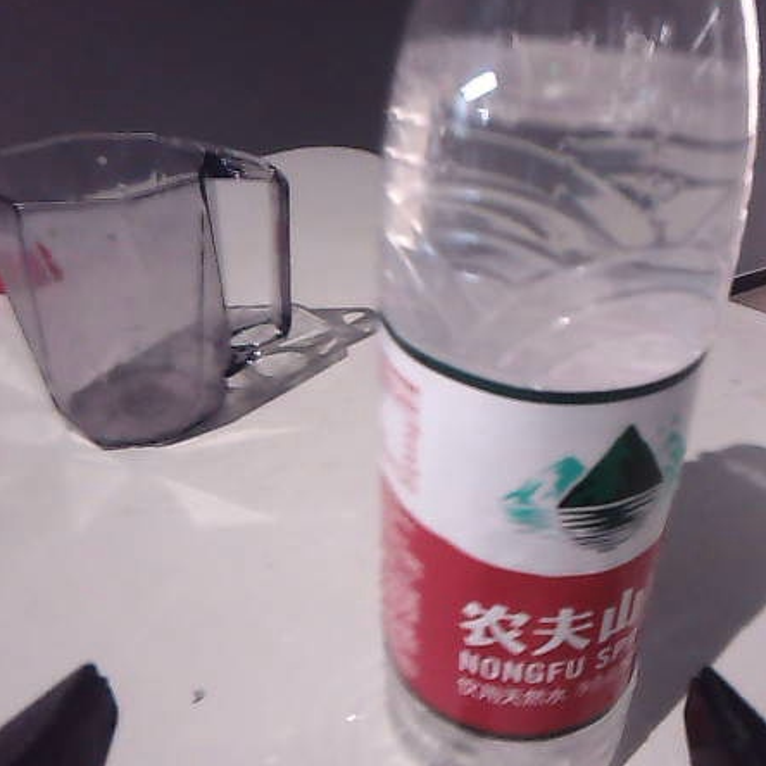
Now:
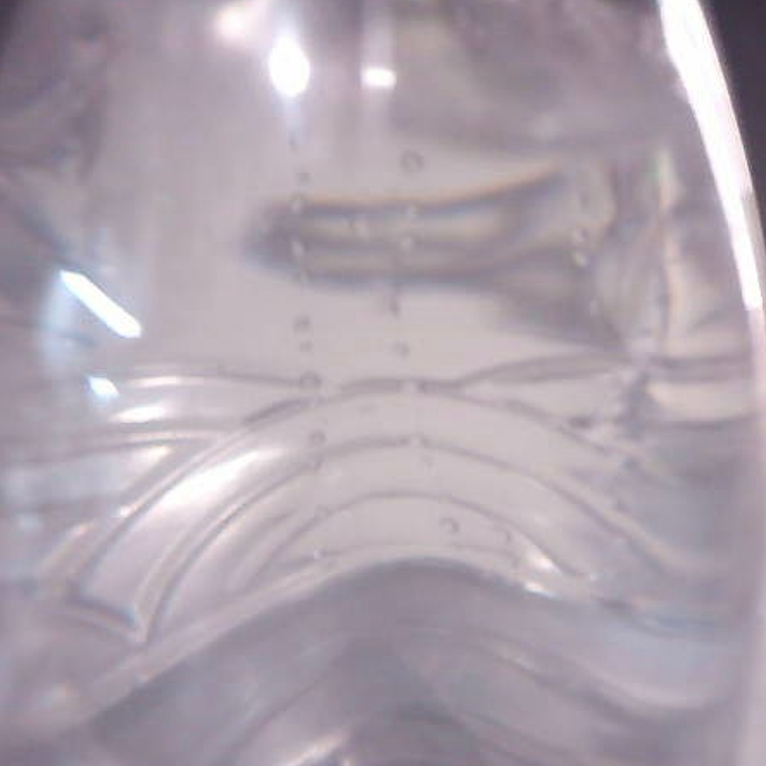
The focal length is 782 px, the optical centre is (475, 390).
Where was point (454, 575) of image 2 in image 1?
hidden
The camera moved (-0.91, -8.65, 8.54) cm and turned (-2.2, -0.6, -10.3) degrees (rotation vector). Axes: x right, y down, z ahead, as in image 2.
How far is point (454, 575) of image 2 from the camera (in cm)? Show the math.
Match in image 1: hidden, so can't triangulate
Estimated depth ≈ 26.8 cm
